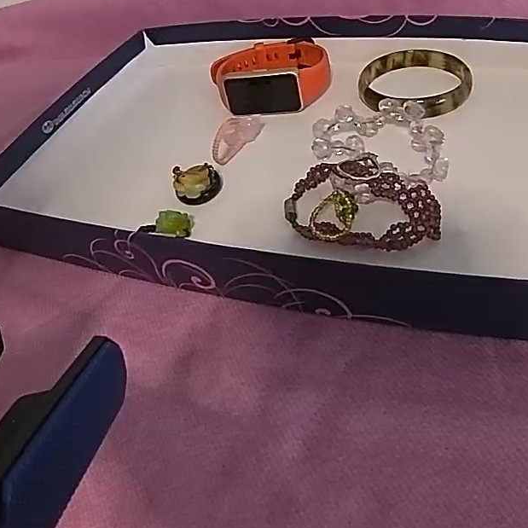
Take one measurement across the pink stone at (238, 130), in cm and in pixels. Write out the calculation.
Physical span: about 3.0 cm
Edge pixels: (212, 155), (254, 117)
Span in pixels = sqrt((254 - 212)^2 + (155 - 117)^2) = 57 px
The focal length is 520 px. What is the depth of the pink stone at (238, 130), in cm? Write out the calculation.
Depth = focal length * physical span / span in pixels = 520 * 3.0 / 57 = 27.4 cm
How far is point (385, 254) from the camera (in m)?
0.194
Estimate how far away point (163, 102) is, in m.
0.310
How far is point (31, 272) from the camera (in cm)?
21.5
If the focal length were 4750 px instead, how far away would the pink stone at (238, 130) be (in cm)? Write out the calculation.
Depth = focal length * physical span / span in pixels = 4750 * 3.0 / 57 = 250.0 cm
